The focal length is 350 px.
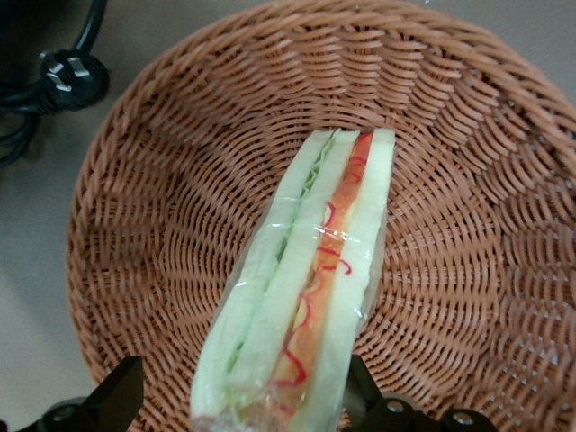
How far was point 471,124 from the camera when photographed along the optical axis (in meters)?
0.173

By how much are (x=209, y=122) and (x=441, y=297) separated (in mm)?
174

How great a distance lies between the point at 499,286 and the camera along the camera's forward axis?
0.643 ft

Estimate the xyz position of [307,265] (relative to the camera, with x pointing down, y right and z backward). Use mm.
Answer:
(18, 7, -135)

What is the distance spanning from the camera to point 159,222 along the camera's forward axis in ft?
0.779

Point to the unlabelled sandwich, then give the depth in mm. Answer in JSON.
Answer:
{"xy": [306, 288], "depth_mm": 130}

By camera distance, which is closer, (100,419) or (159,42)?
(100,419)

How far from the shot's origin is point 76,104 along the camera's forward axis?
24.1 centimetres

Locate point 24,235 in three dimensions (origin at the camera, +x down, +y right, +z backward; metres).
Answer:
(0.012, -0.218, -0.285)

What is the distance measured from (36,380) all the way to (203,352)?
0.890 ft

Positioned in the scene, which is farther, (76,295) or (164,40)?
(164,40)

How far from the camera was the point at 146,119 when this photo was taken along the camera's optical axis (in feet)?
0.647

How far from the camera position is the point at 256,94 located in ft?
0.679

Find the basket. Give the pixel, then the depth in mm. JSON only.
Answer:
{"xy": [153, 225], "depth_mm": 235}

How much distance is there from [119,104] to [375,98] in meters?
0.143

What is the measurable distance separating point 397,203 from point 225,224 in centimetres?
10.8

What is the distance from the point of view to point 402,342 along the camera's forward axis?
20.7cm

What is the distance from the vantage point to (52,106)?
0.803 ft
